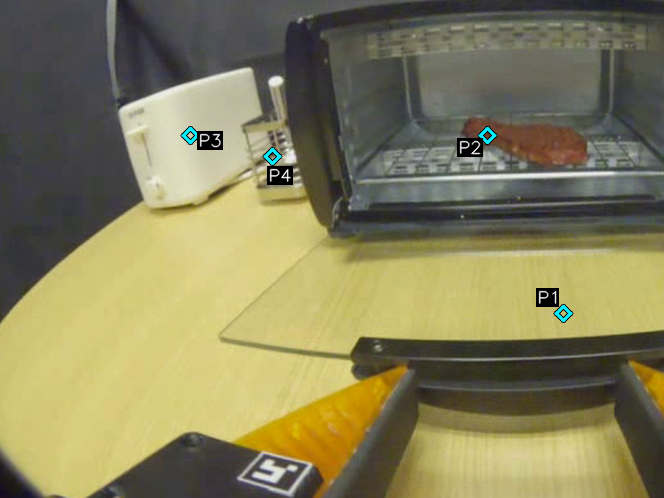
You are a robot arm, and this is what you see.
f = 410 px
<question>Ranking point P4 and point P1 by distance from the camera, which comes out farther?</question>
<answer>point P4</answer>
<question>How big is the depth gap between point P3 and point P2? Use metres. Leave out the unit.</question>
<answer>0.174</answer>
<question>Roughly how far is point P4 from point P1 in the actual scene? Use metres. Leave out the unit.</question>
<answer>0.441</answer>
